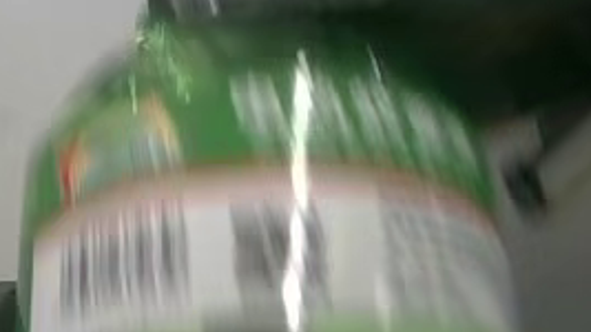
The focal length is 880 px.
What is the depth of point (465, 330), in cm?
8.8
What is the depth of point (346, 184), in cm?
8.3
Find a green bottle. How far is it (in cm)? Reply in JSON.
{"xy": [266, 273], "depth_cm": 7.9}
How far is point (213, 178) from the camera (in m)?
0.082
